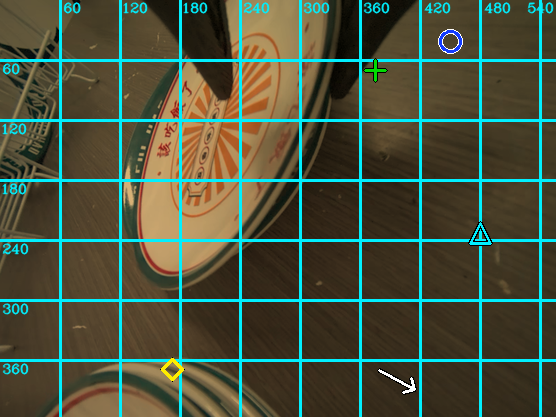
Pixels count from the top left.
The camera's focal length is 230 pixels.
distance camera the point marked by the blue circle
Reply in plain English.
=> Approximately 111 millimetres.
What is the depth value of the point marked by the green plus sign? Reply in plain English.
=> Maybe 127 millimetres.
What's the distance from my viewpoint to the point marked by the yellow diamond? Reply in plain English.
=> It's 93 millimetres away.
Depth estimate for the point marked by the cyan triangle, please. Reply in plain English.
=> 85 millimetres, roughly.
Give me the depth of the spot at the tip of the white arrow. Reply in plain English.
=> About 81 millimetres from the camera.
